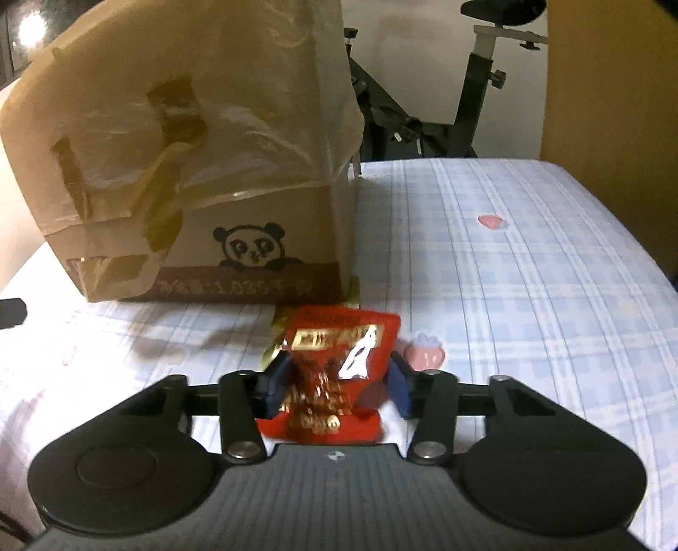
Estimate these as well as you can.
Prompt: How far off is the surface at 495,240 from the surface at 363,349? No need to be exact. Don't use digits.
Response: one hundred seventy-two millimetres

Prompt: I need to know: is the surface at 495,240 nearer the camera than the surface at 260,188 is?
Response: no

Prompt: distance the surface at 359,312 and the surface at 260,188
No need to be exact. Don't use digits.
Response: eighty-two millimetres

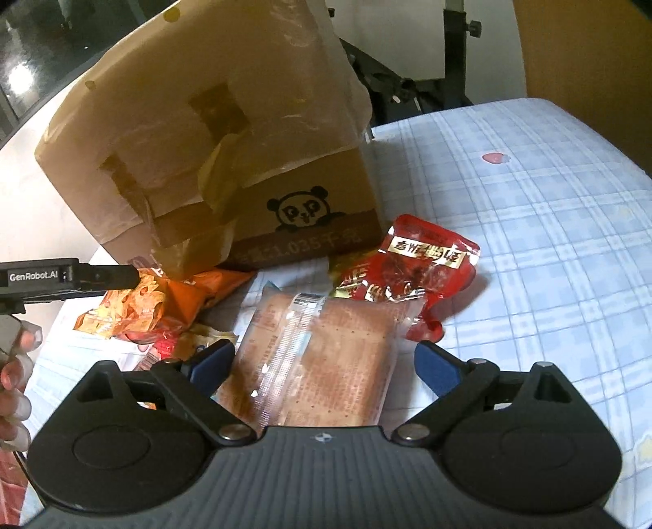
Prompt: How far off is the surface at 407,58 from the surface at 225,163? No need to be exact. Don't use digits.
Response: one thousand two hundred ten millimetres

Prompt: I need to know: is the surface at 142,177 nearer the camera than the surface at 551,80 is?
Response: yes

Prompt: distance the surface at 142,177 and the surface at 545,212
No need to be exact. Don't use digits.
Response: three hundred twenty-one millimetres

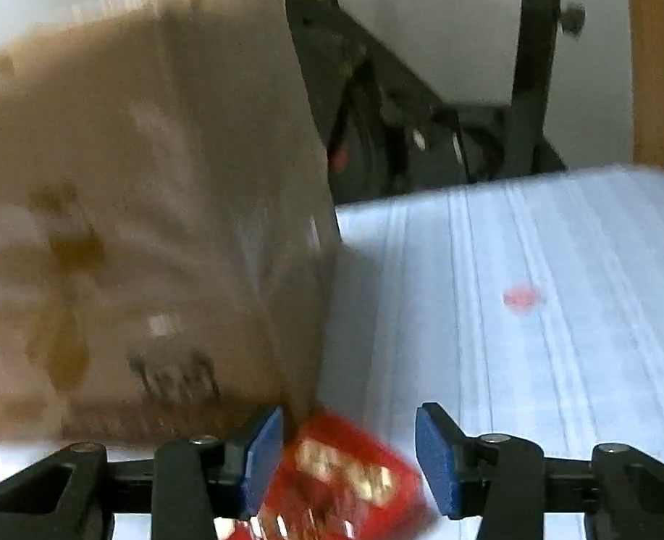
Prompt: How far off is the surface at 625,204 from the surface at 150,147? No need to be exact. Don't use digits.
Response: three hundred sixty-seven millimetres

Prompt: I need to know: is the surface at 150,147 nearer the camera than the surface at 330,146 is?
Response: yes

Prompt: distance the surface at 499,262 and the surface at 627,499
No need to be exact. Don't use digits.
Response: three hundred nine millimetres

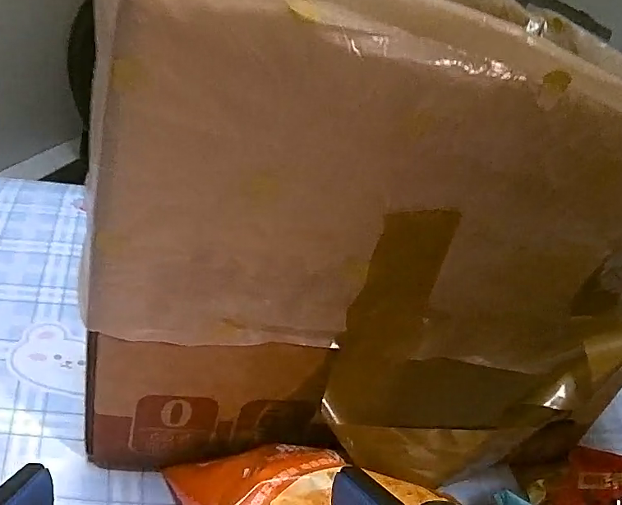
Prompt: How far off is the surface at 426,439 from the surface at 200,242? No need to be exact. Don't use digits.
Response: one hundred thirty-seven millimetres

Prompt: I need to know: is the surface at 200,242 nearer the camera than the surface at 45,135 is?
Response: yes

Prompt: distance the surface at 407,190 and the surface at 420,293
No need to be exact. Don't use digits.
Response: forty-five millimetres

